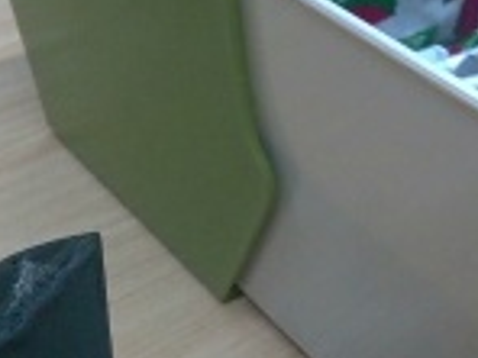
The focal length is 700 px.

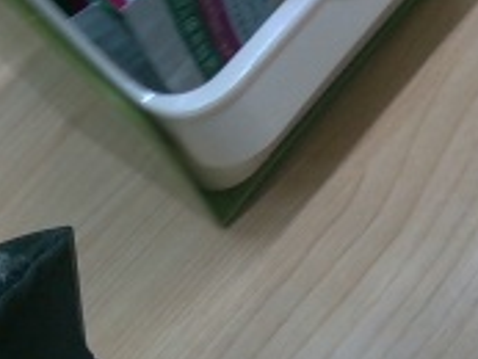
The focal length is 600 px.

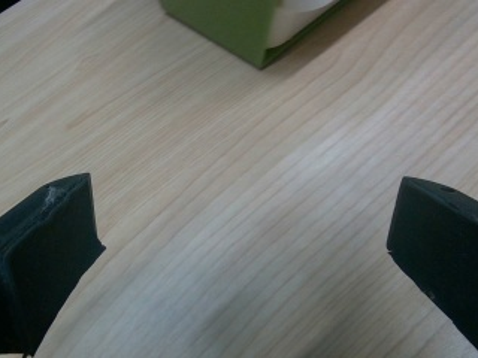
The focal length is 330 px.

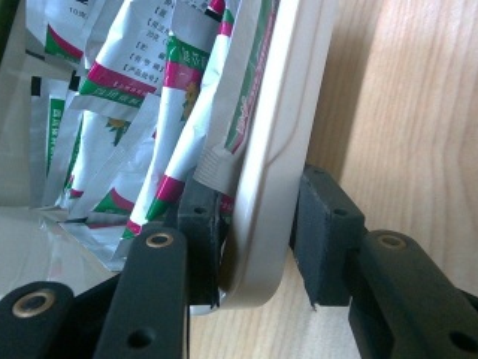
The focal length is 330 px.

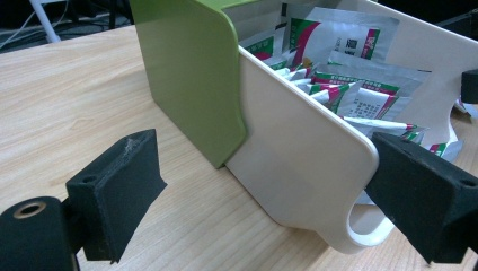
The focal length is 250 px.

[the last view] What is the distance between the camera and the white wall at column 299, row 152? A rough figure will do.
About 104 mm

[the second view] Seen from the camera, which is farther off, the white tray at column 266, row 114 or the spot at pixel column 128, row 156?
The spot at pixel column 128, row 156

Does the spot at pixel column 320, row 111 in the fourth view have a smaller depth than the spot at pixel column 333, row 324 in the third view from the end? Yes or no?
No

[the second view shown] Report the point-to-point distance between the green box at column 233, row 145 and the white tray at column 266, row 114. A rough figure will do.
About 10 mm

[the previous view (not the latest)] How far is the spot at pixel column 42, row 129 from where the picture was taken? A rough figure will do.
About 164 mm

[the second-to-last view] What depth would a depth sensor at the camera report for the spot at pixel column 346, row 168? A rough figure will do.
About 134 mm

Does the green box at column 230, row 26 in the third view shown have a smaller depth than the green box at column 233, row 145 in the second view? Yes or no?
No

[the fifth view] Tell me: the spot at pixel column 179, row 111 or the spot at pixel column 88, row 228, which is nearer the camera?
The spot at pixel column 88, row 228

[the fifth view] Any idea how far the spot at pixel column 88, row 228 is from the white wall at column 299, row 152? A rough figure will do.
About 78 mm

